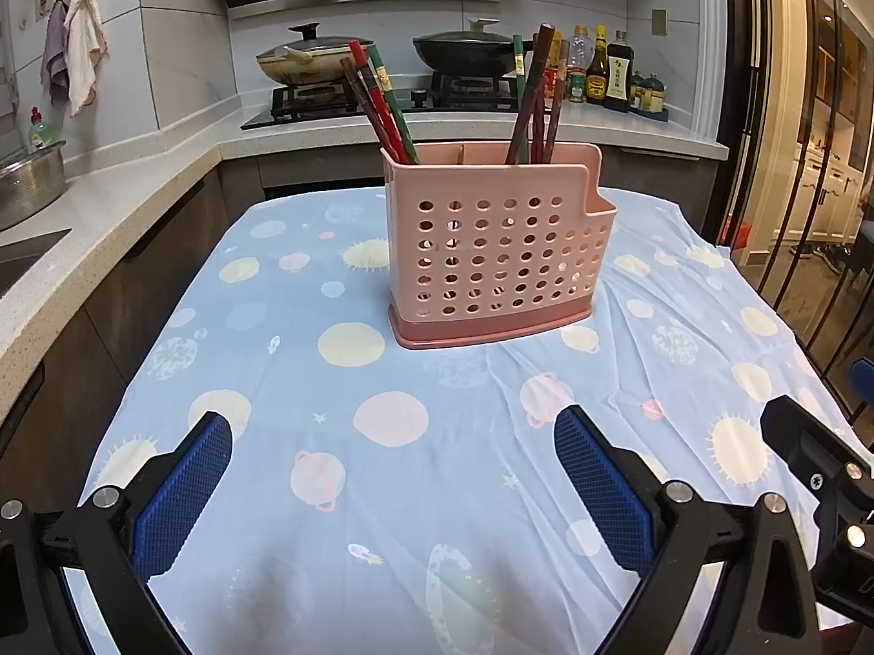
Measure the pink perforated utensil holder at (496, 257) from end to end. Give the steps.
Actual size ≈ 15.9 cm
Edges: (497, 141), (505, 339)
Size in the image = sqrt((505 - 497)^2 + (339 - 141)^2) = 198 px
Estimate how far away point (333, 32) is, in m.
1.09
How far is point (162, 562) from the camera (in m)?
0.06
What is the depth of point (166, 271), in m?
0.57
